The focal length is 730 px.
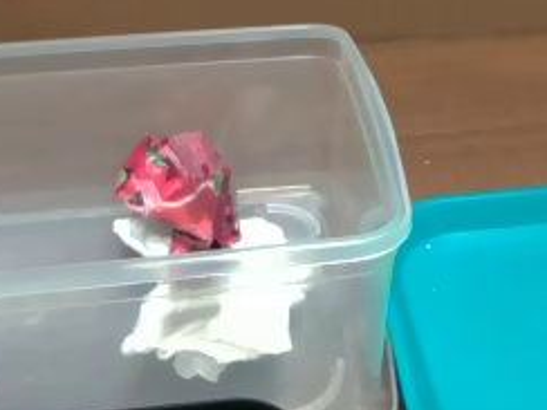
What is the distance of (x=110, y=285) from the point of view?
224mm

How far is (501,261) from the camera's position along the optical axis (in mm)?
365

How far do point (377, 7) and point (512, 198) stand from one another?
264mm

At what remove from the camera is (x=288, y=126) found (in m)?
0.396

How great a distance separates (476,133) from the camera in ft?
1.567

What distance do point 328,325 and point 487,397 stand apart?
0.099m

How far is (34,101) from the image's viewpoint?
1.239ft

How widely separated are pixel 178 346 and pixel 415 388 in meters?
0.107

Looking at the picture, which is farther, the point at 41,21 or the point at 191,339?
the point at 41,21

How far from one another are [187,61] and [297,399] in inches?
7.21

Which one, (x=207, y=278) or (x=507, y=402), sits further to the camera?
(x=507, y=402)

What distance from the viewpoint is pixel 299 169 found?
1.361ft

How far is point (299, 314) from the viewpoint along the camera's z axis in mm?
237

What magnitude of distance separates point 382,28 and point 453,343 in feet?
1.139

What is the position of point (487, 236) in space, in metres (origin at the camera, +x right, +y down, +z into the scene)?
(0.115, 0.017, 0.383)

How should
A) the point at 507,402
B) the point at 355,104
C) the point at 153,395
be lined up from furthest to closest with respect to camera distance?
1. the point at 355,104
2. the point at 507,402
3. the point at 153,395

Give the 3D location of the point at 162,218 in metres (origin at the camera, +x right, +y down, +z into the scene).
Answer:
(-0.047, 0.005, 0.324)

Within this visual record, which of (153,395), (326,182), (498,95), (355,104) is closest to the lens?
(153,395)

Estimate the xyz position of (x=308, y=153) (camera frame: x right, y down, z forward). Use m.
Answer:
(0.020, -0.029, 0.407)

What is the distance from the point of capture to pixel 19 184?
0.411 m

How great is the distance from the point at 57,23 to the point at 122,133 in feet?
0.779

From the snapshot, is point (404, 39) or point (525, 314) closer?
point (525, 314)

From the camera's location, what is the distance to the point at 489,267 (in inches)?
14.30
